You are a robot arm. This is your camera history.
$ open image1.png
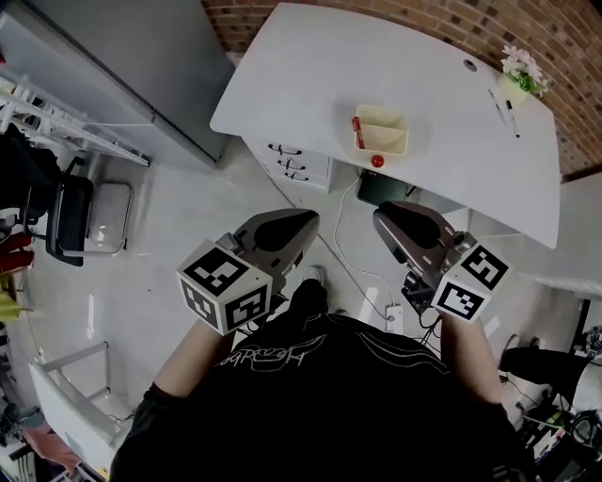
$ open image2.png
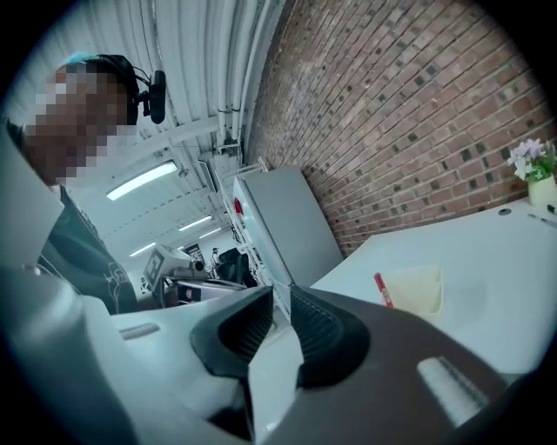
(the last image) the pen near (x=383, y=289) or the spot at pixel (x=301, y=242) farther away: The spot at pixel (x=301, y=242).
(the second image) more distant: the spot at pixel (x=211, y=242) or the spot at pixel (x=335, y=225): The spot at pixel (x=211, y=242).
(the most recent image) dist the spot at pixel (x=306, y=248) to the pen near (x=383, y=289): 29.7 in.
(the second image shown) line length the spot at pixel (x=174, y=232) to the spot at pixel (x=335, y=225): 192.2 in.
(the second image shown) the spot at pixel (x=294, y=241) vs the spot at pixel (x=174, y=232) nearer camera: The spot at pixel (x=294, y=241).
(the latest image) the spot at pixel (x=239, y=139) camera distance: 69.5 in.
